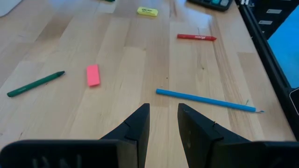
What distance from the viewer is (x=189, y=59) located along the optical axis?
0.983 ft

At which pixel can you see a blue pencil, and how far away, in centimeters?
[205,100], 24.5 centimeters

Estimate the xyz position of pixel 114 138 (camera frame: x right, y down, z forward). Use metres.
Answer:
(-0.015, 0.021, 0.060)

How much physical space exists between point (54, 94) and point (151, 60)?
0.179 m

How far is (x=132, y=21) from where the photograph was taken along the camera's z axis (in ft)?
1.192

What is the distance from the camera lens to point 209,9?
40.2 cm

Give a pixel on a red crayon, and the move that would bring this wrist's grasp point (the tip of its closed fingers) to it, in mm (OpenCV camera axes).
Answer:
[196, 37], offset (90, -126, 221)

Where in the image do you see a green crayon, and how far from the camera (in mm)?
(35, 84), 253 mm

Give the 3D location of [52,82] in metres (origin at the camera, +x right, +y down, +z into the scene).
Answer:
(-0.171, -0.006, 0.262)

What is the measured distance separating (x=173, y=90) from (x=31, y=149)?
234 mm

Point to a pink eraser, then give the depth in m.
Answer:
(93, 75), 0.266 m

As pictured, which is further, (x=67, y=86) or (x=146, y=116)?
(x=67, y=86)

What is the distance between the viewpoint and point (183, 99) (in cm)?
25.1

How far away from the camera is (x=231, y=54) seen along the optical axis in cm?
31.2

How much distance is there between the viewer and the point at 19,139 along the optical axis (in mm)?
208

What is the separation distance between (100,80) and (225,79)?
0.224 metres

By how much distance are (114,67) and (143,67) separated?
0.053 meters

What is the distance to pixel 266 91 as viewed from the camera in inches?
10.36

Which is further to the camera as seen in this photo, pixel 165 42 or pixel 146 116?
pixel 165 42

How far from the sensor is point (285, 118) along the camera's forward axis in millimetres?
236
